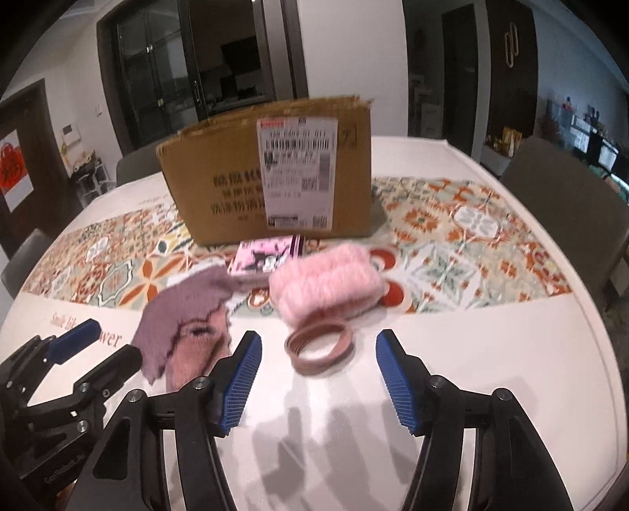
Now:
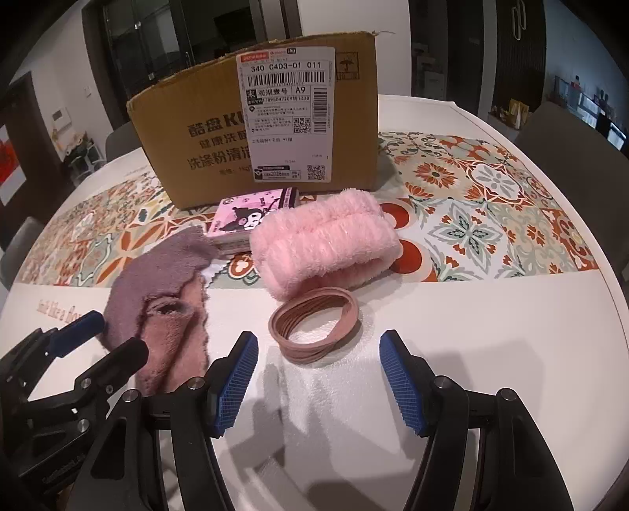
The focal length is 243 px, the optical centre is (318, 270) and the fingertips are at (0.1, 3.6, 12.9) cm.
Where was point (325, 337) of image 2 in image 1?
[326, 354]
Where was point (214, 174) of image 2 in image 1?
[232, 219]
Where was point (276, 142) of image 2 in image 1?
[288, 196]
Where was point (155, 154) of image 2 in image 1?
[181, 198]
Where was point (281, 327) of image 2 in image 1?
[293, 347]
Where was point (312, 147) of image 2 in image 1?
[317, 202]
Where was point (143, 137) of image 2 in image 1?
[170, 181]
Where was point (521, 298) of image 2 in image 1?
[489, 325]
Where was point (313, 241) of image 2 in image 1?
[318, 284]
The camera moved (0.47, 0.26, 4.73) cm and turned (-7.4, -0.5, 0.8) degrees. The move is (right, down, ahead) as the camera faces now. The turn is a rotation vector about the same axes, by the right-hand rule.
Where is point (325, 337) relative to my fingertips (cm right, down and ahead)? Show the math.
Match in image 1: (326, 354)
Lens distortion: too large to triangulate
Estimated depth ≈ 14.3 cm
Right of the camera = (x - centre x) · depth / focal length = (325 - 318) · 14.3 / 243 = 0.4 cm
Down from the camera = (y - centre y) · depth / focal length = (337 - 270) · 14.3 / 243 = 3.9 cm
Offset = (right, down, depth) - fingertips = (0.4, 3.9, 14.3) - (0.1, 3.6, 12.9) = (0.3, 0.3, 1.4) cm
Between the fingers? maybe
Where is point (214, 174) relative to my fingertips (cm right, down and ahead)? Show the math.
Match in image 1: (232, 219)
Lens distortion: too large to triangulate
Estimated depth ≈ 21.0 cm
Right of the camera ≈ -10.2 cm
Down from the camera ≈ -9.5 cm
Offset = (right, down, depth) - fingertips = (-10.2, -9.5, 21.0) - (0.1, 3.6, 12.9) = (-10.3, -13.1, 8.1) cm
Between the fingers? no
